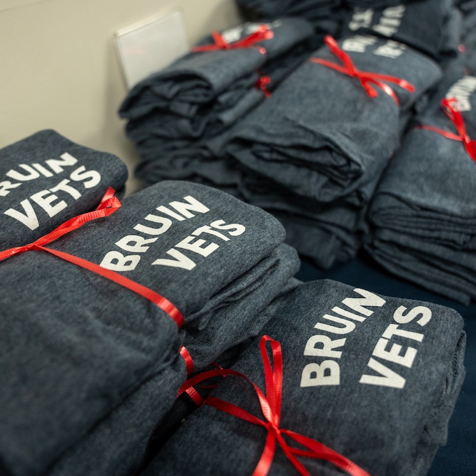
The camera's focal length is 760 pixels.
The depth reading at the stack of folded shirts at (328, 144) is 983 mm.
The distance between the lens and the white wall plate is 1164 mm.
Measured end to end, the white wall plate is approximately 117 mm.
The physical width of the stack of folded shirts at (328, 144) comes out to 188 mm.
